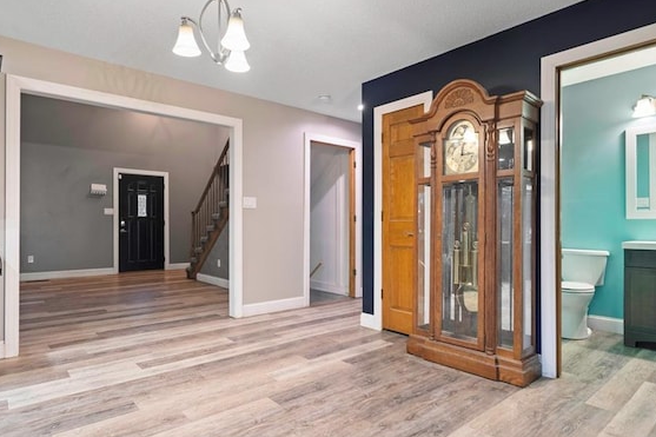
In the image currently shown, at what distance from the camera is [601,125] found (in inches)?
156

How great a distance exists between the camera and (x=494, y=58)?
10.1 ft

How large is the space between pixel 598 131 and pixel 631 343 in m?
1.98

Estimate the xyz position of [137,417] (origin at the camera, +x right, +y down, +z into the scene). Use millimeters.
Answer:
(-1025, 1067, 2127)

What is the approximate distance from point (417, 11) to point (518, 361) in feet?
7.87

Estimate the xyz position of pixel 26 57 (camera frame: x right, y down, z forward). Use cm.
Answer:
(-240, -129, 305)

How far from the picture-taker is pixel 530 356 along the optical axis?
2.72m

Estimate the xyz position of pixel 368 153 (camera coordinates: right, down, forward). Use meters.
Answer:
(0.41, -0.66, 4.06)

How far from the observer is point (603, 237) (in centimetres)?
395

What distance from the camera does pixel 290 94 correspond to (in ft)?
14.4

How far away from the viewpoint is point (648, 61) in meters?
3.62

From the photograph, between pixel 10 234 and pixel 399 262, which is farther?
pixel 399 262

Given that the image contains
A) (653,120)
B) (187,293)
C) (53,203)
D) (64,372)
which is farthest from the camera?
(53,203)

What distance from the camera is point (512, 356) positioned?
2.66m

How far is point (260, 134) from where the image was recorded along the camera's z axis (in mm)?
4561

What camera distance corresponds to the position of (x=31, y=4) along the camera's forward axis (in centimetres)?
250

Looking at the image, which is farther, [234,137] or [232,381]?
[234,137]

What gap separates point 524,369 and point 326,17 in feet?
8.79

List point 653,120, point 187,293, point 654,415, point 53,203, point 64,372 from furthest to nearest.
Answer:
point 53,203 > point 187,293 > point 653,120 > point 64,372 > point 654,415

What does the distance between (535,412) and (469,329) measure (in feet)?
2.37

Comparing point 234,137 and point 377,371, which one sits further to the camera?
point 234,137

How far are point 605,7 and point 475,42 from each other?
86 centimetres

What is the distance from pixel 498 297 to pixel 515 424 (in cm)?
84
